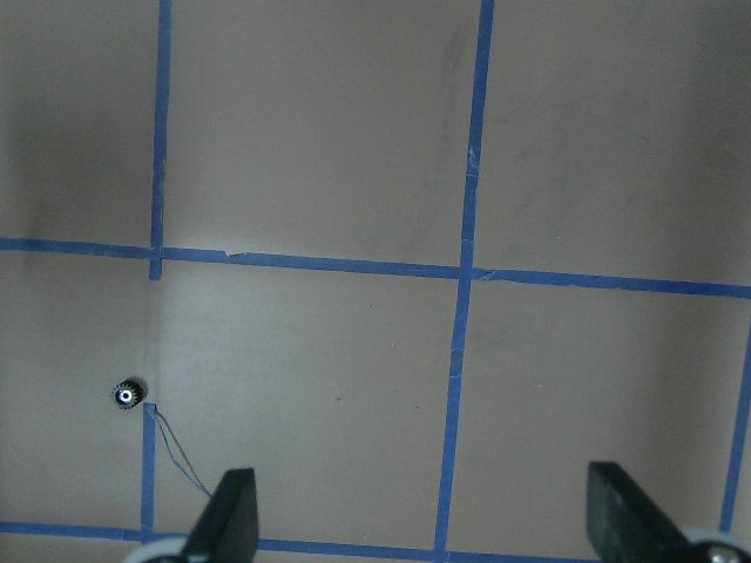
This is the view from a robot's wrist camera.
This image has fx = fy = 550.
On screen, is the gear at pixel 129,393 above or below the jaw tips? The gear at pixel 129,393 appears above the jaw tips in the picture.
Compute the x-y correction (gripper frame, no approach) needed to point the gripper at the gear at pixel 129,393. Move the gripper 21.2 cm left and 6.3 cm down.
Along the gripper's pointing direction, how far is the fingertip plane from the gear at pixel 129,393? 27.2 cm ahead.
